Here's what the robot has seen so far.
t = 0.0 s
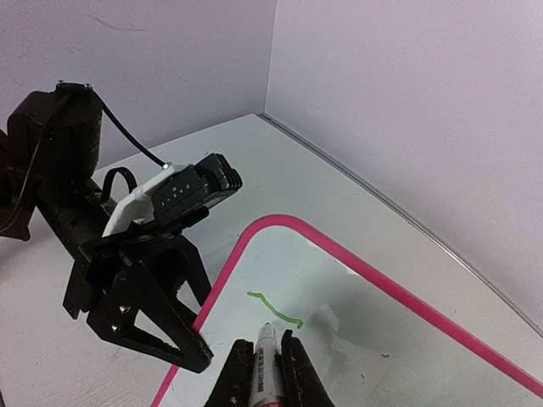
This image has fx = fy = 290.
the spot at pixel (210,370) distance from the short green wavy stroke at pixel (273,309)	0.07 meters
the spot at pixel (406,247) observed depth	0.47 meters
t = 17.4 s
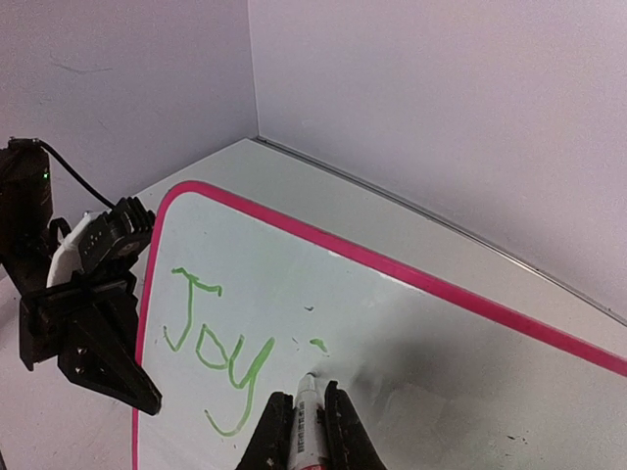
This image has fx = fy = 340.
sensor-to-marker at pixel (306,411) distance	0.08 meters
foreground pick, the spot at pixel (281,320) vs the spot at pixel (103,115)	The spot at pixel (281,320)
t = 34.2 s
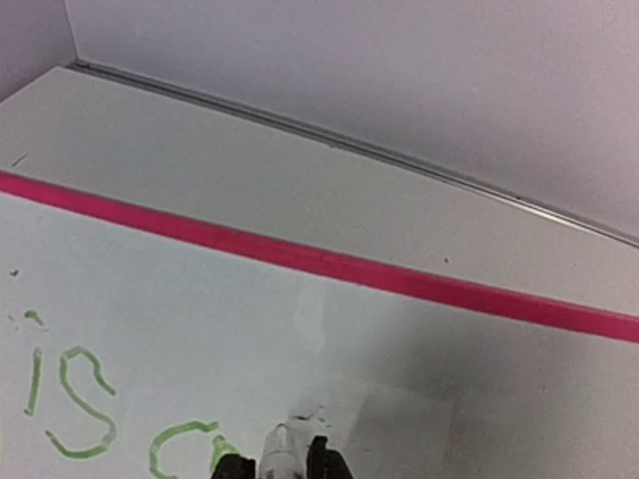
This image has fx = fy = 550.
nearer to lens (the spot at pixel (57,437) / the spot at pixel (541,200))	The spot at pixel (57,437)
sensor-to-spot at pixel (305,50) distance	0.58 meters
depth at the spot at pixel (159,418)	0.16 meters
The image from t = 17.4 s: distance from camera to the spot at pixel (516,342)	0.11 meters
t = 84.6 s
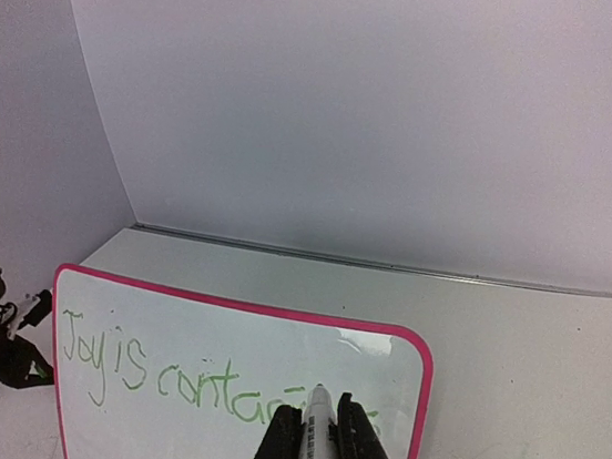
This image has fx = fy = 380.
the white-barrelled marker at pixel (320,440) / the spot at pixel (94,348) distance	0.30 meters
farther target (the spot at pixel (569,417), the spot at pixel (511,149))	The spot at pixel (511,149)
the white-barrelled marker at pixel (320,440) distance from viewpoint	0.08 meters
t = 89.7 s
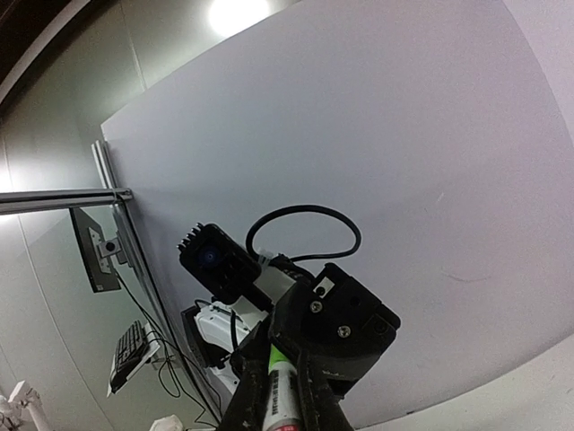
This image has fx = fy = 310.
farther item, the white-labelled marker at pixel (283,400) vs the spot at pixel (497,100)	The spot at pixel (497,100)
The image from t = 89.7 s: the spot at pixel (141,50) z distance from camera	1.10 meters
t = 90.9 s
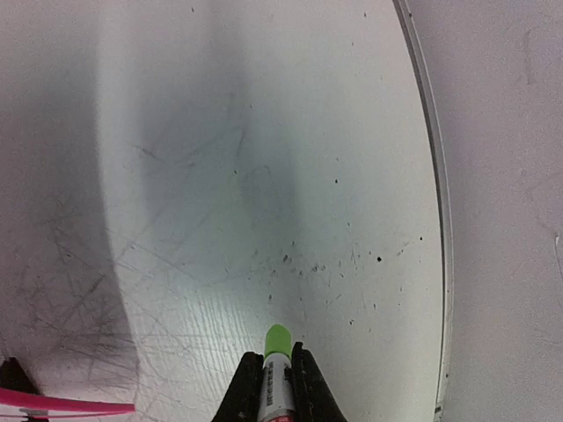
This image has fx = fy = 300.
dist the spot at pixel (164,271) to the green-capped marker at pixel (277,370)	0.16 meters
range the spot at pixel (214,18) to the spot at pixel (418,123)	0.21 meters
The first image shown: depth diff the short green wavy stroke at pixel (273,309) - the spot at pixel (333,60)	-0.41 meters
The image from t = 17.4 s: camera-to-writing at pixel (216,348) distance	0.16 meters
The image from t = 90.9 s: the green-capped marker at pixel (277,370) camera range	0.08 meters
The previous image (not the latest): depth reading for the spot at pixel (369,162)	0.59 meters
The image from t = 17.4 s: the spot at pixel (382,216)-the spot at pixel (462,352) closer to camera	The spot at pixel (462,352)
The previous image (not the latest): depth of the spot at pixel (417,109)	0.56 meters
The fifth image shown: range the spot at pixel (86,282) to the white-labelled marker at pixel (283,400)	1.56 meters
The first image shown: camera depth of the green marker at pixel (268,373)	0.07 meters
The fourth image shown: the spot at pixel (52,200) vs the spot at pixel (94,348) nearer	The spot at pixel (94,348)
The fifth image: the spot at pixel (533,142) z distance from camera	0.50 meters
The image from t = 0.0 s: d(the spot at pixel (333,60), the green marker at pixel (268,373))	0.61 meters
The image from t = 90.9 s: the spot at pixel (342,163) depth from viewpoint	0.25 meters
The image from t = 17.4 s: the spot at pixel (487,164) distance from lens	0.46 meters
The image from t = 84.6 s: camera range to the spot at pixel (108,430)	0.29 meters
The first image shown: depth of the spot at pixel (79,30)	0.37 meters
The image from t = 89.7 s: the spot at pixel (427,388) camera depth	0.60 meters
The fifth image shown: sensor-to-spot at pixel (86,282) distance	1.28 meters
